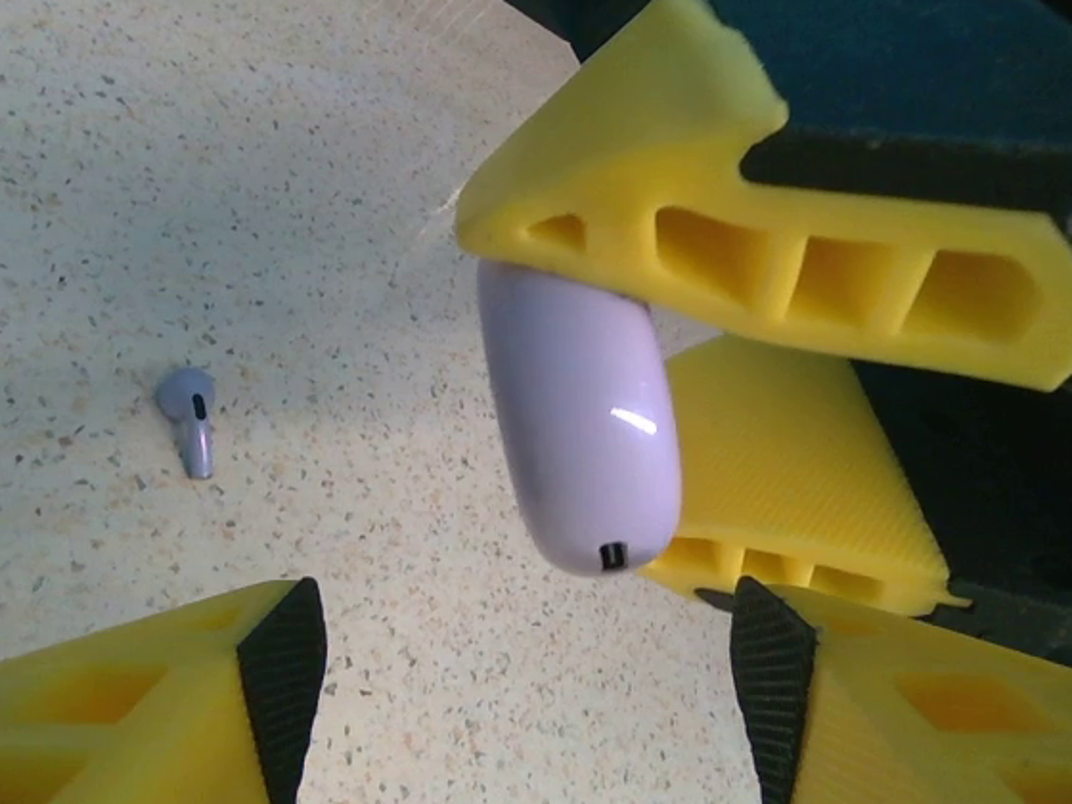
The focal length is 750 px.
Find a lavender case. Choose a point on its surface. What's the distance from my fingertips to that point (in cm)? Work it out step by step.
Where the fingertips would meet: at (528, 623), depth ≈ 9.3 cm
Lavender case: at (580, 418), depth ≈ 8.2 cm
Forward = object depth − fingertip depth = 8.2 − 9.3 = -1.1 cm
Right of the fingertips ≈ 0.6 cm
Down from the fingertips ≈ -2.7 cm
Straight-line distance = √(forward² + right² + down²) = √((-1.1)² + 0.6² + (-2.7)²) = 3.0 cm
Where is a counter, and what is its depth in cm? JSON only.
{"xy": [98, 121], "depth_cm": 25.0}
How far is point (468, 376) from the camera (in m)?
0.335
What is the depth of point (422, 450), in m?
0.288
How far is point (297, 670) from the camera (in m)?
0.086
